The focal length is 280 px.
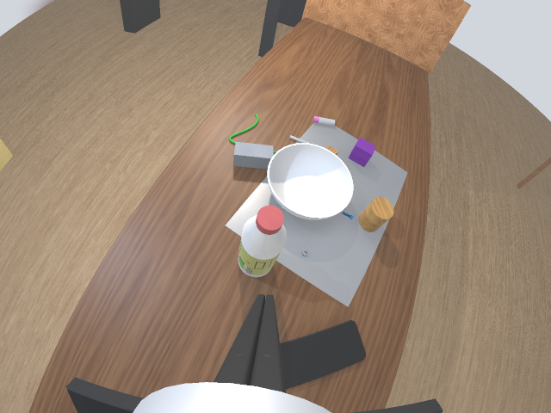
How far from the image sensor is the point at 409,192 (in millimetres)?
569

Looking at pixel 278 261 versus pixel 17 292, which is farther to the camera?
pixel 17 292

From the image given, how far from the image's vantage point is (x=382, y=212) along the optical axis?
1.508ft

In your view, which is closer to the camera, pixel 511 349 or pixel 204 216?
pixel 204 216

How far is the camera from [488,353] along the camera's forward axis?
117.1cm

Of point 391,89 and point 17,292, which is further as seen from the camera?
point 17,292

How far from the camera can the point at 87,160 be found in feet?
4.378

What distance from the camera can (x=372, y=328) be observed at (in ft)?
1.369

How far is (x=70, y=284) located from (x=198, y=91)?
1.394 m

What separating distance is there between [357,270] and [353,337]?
118mm

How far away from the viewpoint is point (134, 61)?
5.906ft

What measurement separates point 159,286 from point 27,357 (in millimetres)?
1200

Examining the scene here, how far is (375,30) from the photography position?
0.854 metres

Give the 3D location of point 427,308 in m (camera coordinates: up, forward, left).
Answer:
(-0.539, 1.263, -0.802)

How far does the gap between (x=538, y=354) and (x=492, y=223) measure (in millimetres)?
1109

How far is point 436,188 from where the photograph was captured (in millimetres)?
1673

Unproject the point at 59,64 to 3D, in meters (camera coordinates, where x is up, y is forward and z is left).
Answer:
(1.243, 1.708, 1.882)
